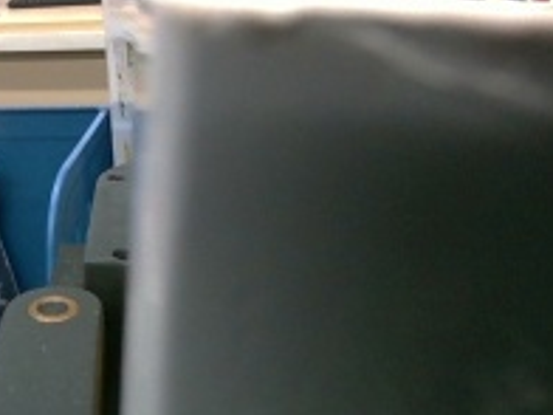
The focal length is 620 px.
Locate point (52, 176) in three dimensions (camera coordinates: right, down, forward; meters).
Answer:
(-0.093, -0.013, 0.244)

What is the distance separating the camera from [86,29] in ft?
4.126

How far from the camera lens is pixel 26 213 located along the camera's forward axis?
9.85 inches

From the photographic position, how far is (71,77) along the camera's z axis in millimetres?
1316

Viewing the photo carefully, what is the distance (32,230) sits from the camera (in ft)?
0.831

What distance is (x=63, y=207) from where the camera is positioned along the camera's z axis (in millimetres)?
171

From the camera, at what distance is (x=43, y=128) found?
9.26 inches

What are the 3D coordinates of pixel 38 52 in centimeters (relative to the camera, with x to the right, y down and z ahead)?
(-52.9, -34.7, 128.5)

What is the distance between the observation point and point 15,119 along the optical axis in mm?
233

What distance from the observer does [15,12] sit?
1375mm
